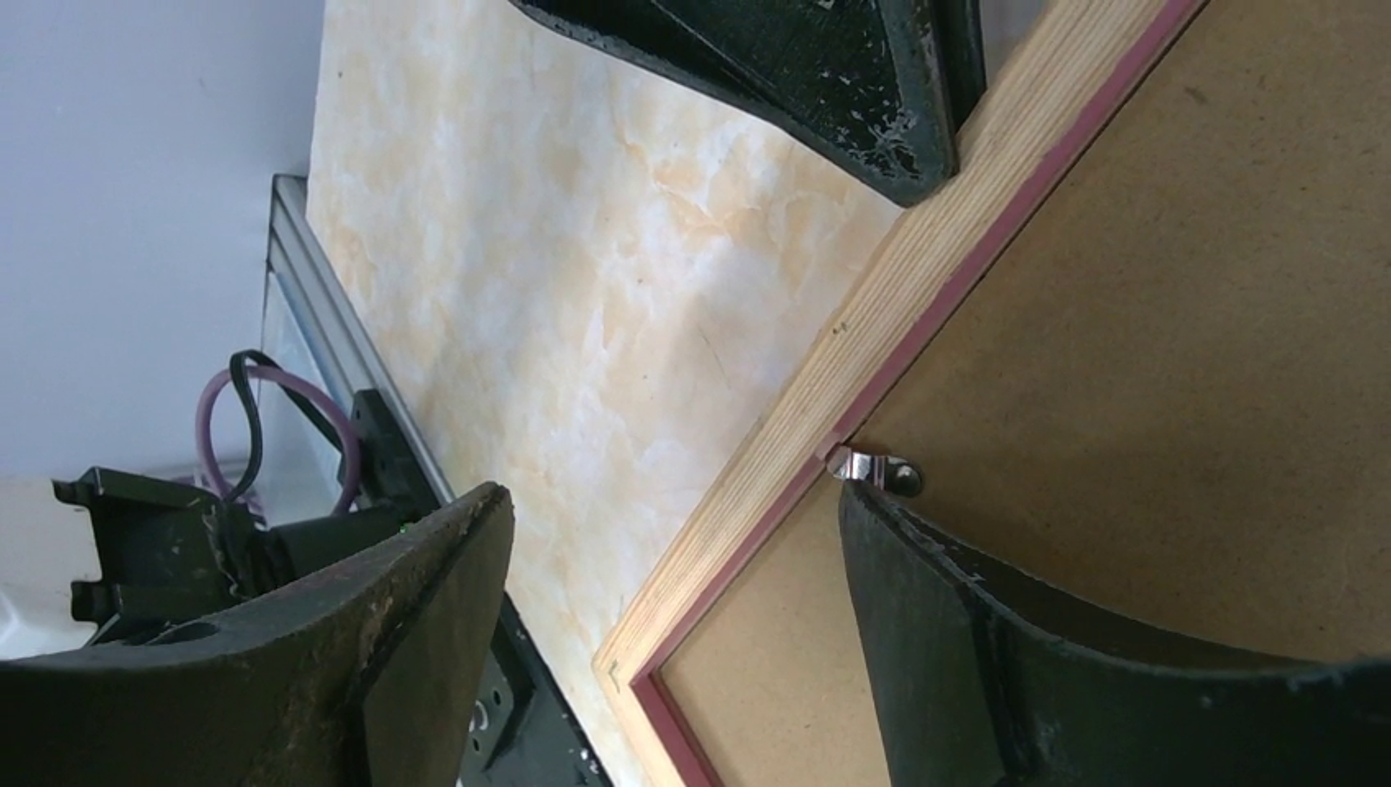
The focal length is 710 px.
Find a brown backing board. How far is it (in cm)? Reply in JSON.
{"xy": [1137, 413], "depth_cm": 11.0}
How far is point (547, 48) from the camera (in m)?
0.235
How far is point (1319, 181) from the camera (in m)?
0.091
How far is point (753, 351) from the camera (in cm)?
18.2
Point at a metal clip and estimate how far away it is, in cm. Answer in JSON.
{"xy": [886, 471], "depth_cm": 14.4}
